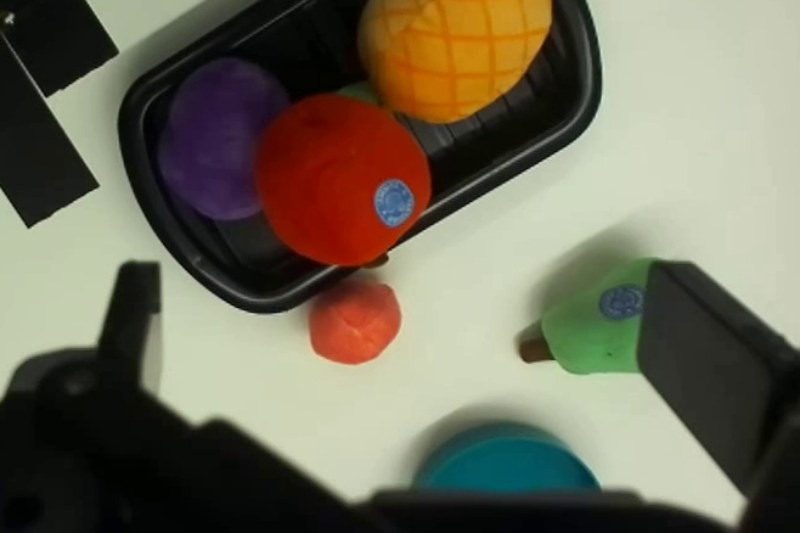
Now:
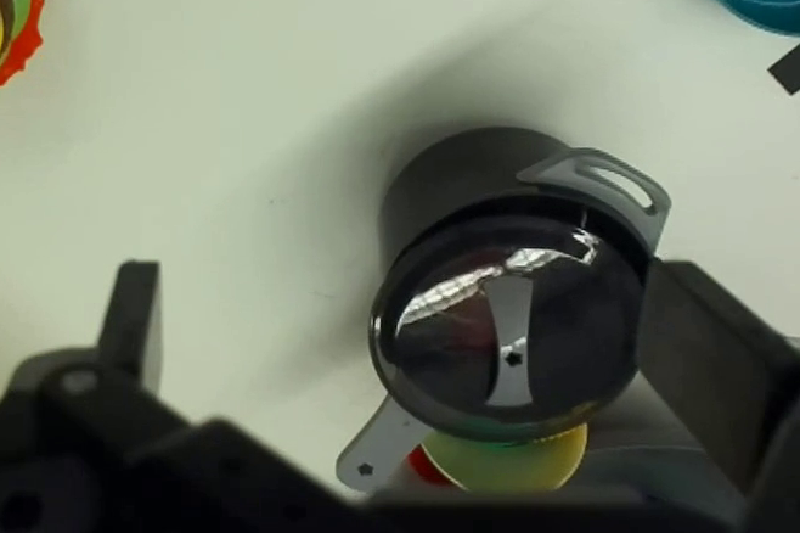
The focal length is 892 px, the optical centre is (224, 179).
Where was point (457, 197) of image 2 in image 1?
out of view
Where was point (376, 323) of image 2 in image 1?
out of view
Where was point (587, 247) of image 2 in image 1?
out of view
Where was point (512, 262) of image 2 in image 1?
out of view
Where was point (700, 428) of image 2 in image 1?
on the gripper
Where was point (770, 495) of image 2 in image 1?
on the gripper
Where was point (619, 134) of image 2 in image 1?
out of view
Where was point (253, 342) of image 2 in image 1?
out of view
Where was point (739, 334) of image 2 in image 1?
on the gripper
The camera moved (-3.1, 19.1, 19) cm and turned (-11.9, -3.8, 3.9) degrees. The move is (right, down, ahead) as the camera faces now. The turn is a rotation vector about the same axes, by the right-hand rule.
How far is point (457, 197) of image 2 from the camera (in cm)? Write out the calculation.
Match in image 1: out of view, so can't triangulate
Depth by eye ≈ 36.6 cm
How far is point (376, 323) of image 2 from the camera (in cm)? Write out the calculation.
Match in image 1: out of view, so can't triangulate
Depth by eye ≈ 38.8 cm
